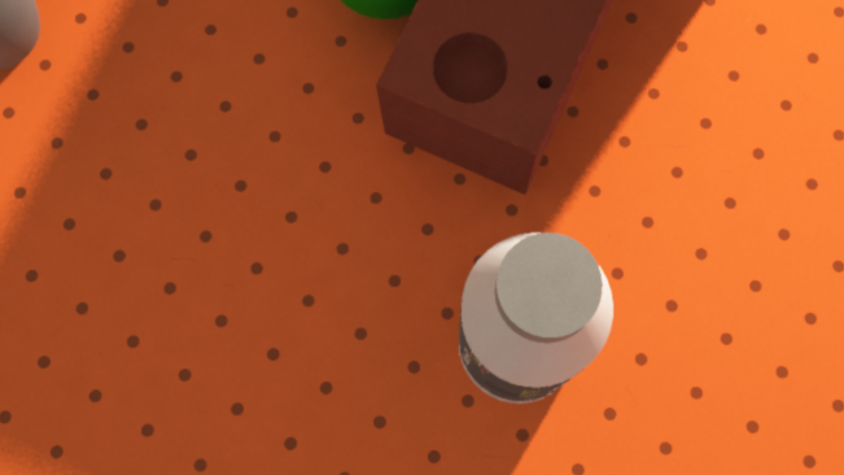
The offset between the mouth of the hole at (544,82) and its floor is 0.9 cm.
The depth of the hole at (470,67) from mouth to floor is 1.2 cm.
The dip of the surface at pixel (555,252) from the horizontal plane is 0°.
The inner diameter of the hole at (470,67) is 2.8 cm.
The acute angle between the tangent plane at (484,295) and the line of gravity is 22°.
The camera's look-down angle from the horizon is 78°.
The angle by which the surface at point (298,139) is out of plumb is 90°.
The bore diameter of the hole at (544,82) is 0.6 cm.
